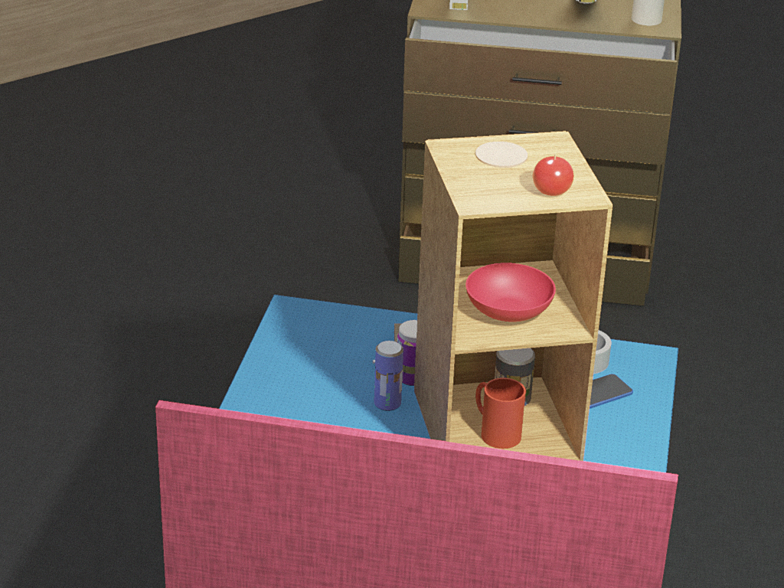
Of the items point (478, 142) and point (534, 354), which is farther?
point (534, 354)

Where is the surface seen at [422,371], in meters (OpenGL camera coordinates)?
(0.058, -0.149, -3.250)

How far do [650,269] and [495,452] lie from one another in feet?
8.096

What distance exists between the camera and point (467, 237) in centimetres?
318.1

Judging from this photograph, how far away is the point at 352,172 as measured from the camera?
5.823 m

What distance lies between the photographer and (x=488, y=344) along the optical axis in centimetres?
299.4

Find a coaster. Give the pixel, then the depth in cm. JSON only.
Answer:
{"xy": [501, 155], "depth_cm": 300.8}

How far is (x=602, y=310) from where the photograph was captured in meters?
5.131

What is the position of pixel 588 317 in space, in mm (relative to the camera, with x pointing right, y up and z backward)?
(352, -42, -3040)

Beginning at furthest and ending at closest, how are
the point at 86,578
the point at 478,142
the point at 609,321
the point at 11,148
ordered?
the point at 11,148
the point at 609,321
the point at 86,578
the point at 478,142

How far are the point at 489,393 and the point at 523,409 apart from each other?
0.073 m

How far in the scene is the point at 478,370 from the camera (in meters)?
3.353

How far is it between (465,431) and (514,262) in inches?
13.21

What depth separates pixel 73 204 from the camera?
5.584 metres

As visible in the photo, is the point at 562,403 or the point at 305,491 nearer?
the point at 305,491

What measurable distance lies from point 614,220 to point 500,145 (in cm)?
210.5

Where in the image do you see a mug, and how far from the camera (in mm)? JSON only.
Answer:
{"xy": [501, 412], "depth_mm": 3145}

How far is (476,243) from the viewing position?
3191 millimetres

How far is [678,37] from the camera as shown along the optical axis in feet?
15.634
